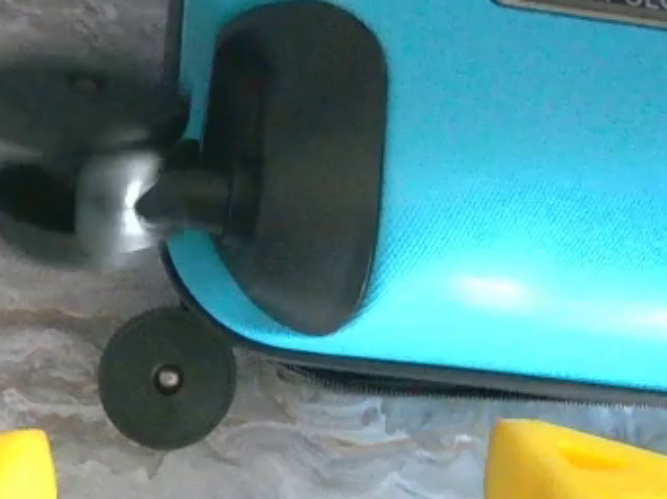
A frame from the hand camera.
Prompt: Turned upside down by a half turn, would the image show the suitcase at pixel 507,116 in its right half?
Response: no

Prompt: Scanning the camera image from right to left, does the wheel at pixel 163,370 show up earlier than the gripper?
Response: no

